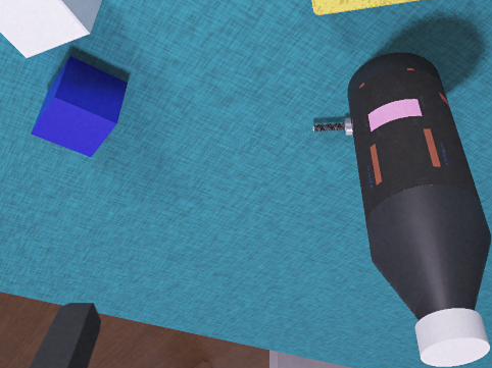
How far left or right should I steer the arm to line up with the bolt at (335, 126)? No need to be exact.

right 10 mm

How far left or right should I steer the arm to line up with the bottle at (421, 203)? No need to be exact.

right 47 mm

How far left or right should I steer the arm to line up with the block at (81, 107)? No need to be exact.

left 130 mm

